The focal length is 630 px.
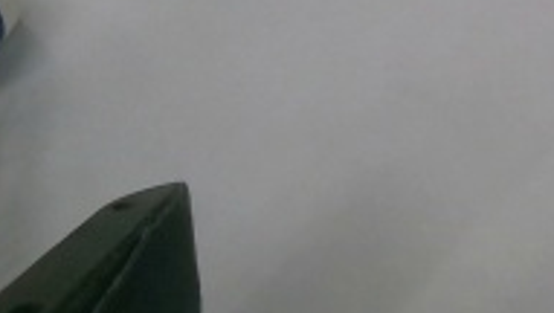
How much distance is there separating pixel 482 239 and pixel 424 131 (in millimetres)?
32

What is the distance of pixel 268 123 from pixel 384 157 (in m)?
0.03

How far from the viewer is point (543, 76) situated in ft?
0.55

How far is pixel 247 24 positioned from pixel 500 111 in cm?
7.2

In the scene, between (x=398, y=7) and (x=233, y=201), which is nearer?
(x=233, y=201)

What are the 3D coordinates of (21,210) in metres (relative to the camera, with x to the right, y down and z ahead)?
(-0.057, 0.012, 0.155)

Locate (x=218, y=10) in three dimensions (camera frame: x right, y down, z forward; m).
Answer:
(-0.015, -0.039, 0.175)

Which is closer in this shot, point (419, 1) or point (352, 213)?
point (352, 213)

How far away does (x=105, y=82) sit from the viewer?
6.56 inches

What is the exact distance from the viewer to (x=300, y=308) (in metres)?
0.15

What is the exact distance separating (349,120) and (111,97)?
5.9 cm

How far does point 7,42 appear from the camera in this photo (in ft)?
0.56

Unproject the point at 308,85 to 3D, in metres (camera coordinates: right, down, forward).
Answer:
(0.009, -0.019, 0.167)

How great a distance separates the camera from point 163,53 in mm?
170

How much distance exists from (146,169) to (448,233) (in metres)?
0.07

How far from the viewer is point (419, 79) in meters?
0.17

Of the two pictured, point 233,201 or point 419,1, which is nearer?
point 233,201

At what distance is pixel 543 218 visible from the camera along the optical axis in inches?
6.00

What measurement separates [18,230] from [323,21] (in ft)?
0.30

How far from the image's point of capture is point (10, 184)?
0.16m

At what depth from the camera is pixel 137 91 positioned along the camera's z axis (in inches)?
6.53
